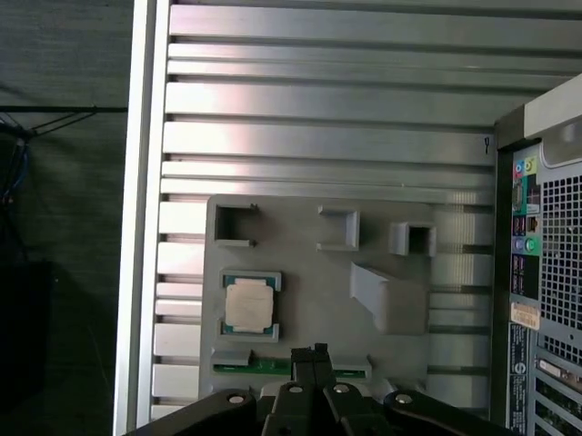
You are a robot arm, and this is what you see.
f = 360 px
From the viewpoint of this shot, is the bench at column 319, row 118 under 900 millimeters away? Return a boolean. -> true
What's the range from the camera to the cpu at column 248, row 305? Give it in millimetres. -> Relative to the camera, the cpu at column 248, row 305 sits at a depth of 330 millimeters.
How far does point column 216, row 134 lie from the point of view of this shot? Give it in millimetres. -> In camera coordinates, point column 216, row 134 has a depth of 358 millimeters.
Work out how far the green strip at column 255, row 367 is from the grey fixture at column 309, row 272. Give it in millimetres. -> As the crow flies, the green strip at column 255, row 367 to the grey fixture at column 309, row 272 is 100 millimeters.
what is distance of point column 452, row 112 to the camera
Give it in millimetres. -> Point column 452, row 112 lies at roughly 357 millimeters from the camera.
